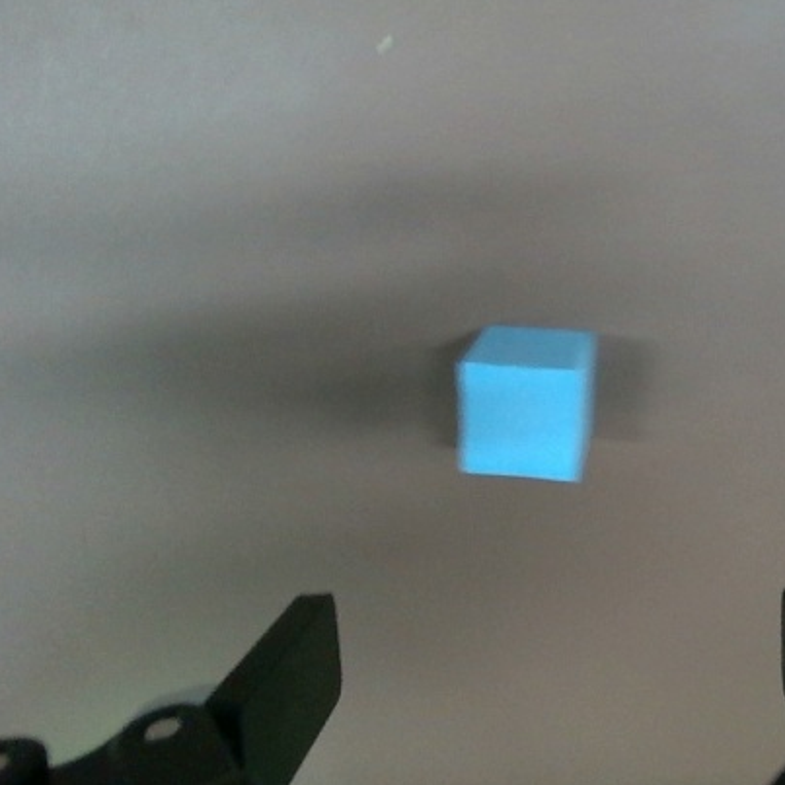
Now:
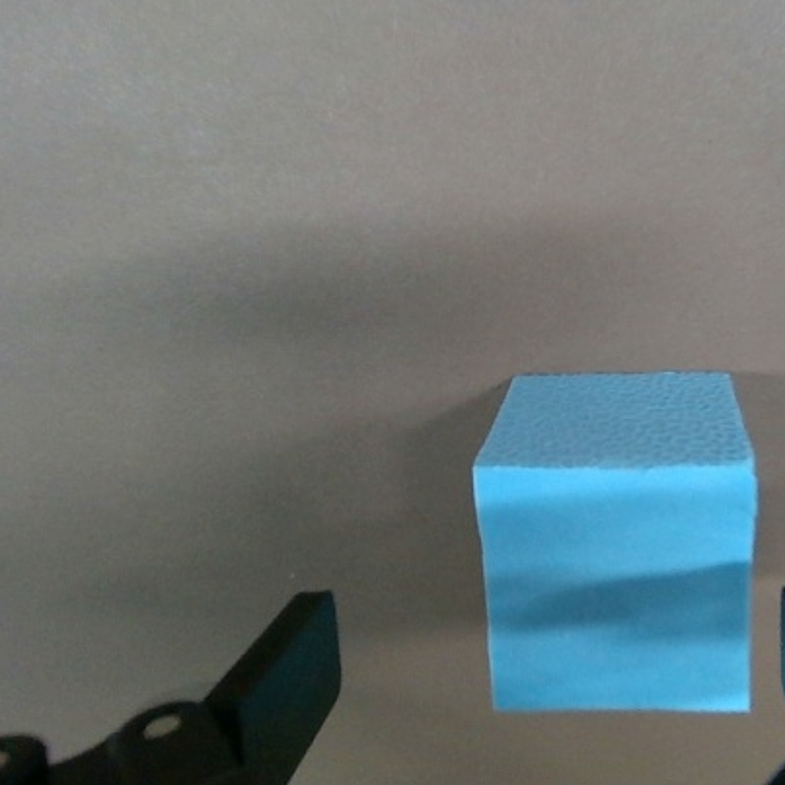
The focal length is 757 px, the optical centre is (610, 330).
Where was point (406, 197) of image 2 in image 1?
[445, 225]
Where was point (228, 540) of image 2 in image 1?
[339, 391]
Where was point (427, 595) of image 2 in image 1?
[440, 429]
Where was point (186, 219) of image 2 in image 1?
[335, 226]
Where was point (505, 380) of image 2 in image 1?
[488, 320]
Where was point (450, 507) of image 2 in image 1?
[456, 383]
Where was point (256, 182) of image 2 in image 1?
[372, 211]
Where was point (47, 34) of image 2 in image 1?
[278, 133]
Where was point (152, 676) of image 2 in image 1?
[291, 462]
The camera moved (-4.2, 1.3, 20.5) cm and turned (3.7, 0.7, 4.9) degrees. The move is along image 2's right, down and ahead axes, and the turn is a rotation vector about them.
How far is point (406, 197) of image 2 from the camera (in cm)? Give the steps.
Match in image 1: (445, 225)
Lens distortion: small
Corrected for the turn = (445, 225) rotated by (-3.7, -0.7, -4.9) degrees = (430, 289)
Disparity in y = 289 - 197 = 92 px
Pixels from centre = 289 - 330 = -41 px
Depth = (focal length * move down - pixels from centre * move ahead) / disparity = (757 * 1.3 - (-41) * 20.5) / 92 = (984.1 - (-840.5)) / 92 = 1824.6 / 92 = 19.8 cm
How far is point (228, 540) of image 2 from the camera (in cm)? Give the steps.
Match in image 1: (339, 391)
Lens distortion: small
Corrected for the turn = (339, 391) rotated by (-3.7, -0.7, -4.9) degrees = (335, 465)
Disparity in x = 335 - 228 = 107 px
Pixels from centre = 335 - 610 = -275 px
Depth = (focal length * move right - pixels from centre * move ahead) / disparity = (757 * (-4.2) - (-275) * 20.5) / 107 = (-3179.4 - (-5637.5)) / 107 = 2458.1 / 107 = 23.0 cm
